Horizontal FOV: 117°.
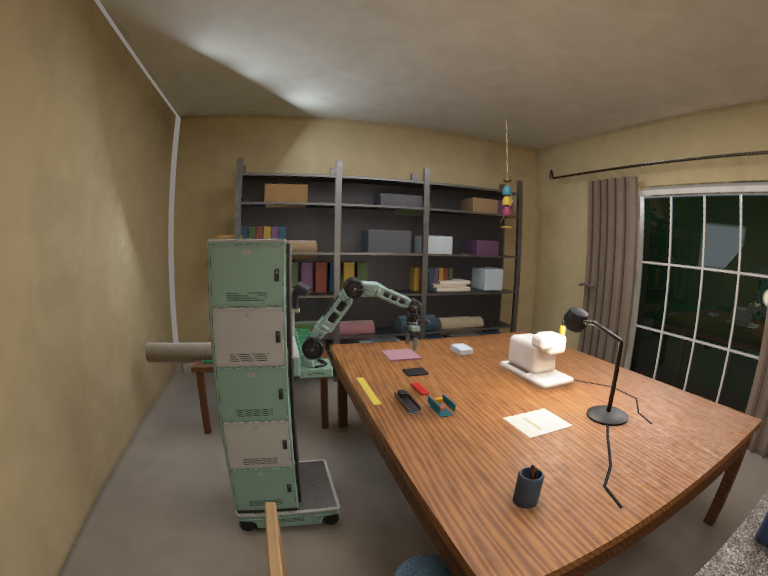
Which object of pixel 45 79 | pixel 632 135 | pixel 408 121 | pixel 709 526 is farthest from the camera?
pixel 408 121

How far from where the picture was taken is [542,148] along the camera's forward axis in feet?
17.945

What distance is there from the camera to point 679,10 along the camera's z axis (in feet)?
4.604

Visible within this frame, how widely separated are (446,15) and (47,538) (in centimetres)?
407.0

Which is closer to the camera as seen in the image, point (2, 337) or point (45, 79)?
point (2, 337)

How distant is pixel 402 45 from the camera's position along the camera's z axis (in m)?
2.635

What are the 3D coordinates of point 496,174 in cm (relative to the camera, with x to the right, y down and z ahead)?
(172.3, -173.9, 541.0)

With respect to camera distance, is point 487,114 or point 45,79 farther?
point 487,114

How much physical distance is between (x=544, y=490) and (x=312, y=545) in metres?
1.380

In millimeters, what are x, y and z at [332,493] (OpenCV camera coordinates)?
(-325, 1296, 2115)

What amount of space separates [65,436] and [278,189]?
3294 mm

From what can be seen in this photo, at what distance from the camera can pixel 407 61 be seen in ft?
9.624

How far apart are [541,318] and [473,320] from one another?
1.421m

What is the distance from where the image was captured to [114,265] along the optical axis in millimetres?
2595

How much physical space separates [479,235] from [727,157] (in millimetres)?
3518

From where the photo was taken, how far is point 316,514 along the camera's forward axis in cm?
193.8

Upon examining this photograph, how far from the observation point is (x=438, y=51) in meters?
2.706

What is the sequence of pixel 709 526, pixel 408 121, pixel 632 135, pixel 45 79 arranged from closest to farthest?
pixel 45 79
pixel 709 526
pixel 632 135
pixel 408 121

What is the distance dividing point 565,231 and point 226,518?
5.409 metres

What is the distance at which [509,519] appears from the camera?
3.575 feet

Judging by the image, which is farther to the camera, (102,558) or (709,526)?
(709,526)

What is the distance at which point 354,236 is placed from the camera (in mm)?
4754

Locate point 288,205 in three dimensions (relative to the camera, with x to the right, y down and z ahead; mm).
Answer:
(-1113, -961, 4216)
